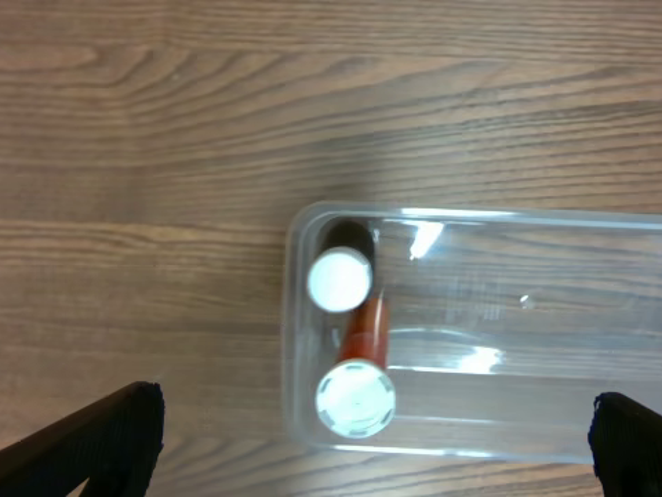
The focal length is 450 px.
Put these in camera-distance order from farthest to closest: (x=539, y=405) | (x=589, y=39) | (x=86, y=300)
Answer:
(x=86, y=300) → (x=539, y=405) → (x=589, y=39)

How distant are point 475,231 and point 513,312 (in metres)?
0.067

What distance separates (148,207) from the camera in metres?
0.335

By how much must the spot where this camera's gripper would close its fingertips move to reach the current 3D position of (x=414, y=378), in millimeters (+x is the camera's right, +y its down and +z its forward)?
(54, 63, 235)

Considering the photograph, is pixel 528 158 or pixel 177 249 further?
pixel 177 249

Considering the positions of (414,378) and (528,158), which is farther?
(414,378)

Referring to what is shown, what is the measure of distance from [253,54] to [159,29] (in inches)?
2.62

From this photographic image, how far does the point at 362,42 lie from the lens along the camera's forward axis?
0.309 metres

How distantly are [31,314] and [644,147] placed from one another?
463mm

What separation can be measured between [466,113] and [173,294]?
0.814ft

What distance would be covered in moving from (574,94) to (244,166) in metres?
0.239

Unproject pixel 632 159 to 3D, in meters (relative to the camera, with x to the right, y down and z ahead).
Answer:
(0.216, -0.064, 0.300)

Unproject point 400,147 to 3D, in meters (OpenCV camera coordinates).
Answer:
(0.050, -0.072, 0.314)

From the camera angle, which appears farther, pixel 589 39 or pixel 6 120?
pixel 6 120

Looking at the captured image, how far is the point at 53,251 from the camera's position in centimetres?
34.4

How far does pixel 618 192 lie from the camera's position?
303 millimetres

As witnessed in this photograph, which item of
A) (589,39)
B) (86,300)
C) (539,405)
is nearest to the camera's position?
(589,39)

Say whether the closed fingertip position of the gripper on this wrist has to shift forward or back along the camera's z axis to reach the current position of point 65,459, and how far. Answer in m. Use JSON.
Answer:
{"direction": "back", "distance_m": 0.023}

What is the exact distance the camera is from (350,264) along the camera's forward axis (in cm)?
21.0

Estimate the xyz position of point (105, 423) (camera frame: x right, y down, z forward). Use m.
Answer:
(-0.038, 0.030, 0.080)

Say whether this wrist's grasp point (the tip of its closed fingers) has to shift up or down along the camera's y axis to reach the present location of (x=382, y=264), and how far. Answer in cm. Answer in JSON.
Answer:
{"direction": "up", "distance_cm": 2.3}

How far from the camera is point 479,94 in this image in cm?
30.6

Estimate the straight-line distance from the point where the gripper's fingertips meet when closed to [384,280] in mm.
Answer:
232

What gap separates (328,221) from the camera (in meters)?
0.324

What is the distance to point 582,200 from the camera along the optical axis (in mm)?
306

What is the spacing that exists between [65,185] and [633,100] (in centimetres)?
40.9

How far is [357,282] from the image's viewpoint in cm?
21.1
